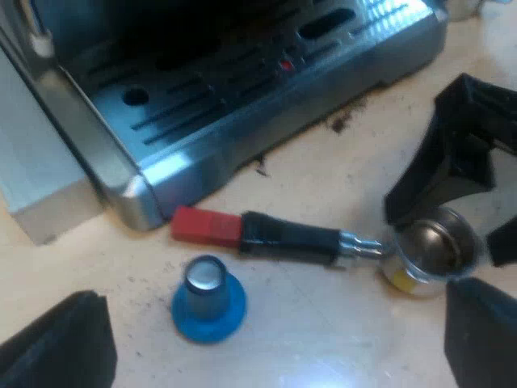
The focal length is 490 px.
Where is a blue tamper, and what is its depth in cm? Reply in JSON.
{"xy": [208, 297], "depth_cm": 27.7}
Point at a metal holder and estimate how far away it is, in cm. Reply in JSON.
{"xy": [323, 242], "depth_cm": 33.8}
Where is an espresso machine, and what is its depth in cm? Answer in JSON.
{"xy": [242, 97], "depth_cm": 35.8}
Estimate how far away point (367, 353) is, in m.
0.33
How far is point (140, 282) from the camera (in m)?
0.34
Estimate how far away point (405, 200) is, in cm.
28.4
